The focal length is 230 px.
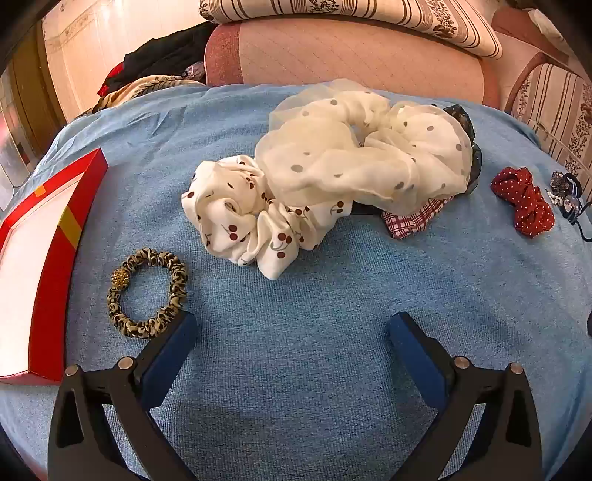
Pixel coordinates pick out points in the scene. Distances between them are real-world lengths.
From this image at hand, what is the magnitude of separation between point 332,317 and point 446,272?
0.08 metres

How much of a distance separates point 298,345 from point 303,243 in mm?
49

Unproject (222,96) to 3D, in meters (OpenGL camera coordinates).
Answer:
(-0.131, 0.275, -0.331)

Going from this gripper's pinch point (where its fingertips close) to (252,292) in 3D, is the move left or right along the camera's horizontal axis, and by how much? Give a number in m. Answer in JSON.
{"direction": "left", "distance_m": 0.021}

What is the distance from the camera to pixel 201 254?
128 millimetres

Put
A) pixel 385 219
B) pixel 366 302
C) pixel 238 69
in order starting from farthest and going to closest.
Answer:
1. pixel 238 69
2. pixel 385 219
3. pixel 366 302

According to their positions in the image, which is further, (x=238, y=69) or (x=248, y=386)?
(x=238, y=69)

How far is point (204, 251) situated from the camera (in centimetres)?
12.9

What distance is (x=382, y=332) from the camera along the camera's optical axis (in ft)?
0.33

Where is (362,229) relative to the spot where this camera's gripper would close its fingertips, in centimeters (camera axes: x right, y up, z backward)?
(4.2, 4.6, -0.4)

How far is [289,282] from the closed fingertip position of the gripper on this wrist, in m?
0.02

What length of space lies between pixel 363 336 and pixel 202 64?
651mm

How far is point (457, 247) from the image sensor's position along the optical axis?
5.02 inches

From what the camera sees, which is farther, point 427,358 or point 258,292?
point 258,292

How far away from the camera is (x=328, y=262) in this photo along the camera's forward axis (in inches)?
4.88

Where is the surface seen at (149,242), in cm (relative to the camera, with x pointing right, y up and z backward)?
(-10.0, 0.3, -13.3)

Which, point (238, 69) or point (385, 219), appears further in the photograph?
point (238, 69)

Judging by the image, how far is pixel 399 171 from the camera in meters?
0.08

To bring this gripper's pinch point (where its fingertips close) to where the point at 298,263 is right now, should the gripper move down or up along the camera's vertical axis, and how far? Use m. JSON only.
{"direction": "up", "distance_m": 0.026}

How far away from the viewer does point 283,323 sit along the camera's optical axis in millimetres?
104

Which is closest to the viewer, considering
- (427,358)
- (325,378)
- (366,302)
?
(427,358)

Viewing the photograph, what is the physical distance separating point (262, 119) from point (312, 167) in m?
0.19

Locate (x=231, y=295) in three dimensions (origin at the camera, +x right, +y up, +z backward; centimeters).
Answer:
(-3.2, -2.5, -11.2)

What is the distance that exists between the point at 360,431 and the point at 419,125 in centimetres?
15.7

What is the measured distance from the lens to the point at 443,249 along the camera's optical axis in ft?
0.41

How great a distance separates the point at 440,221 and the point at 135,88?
0.68m

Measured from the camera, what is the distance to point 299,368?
0.09 meters
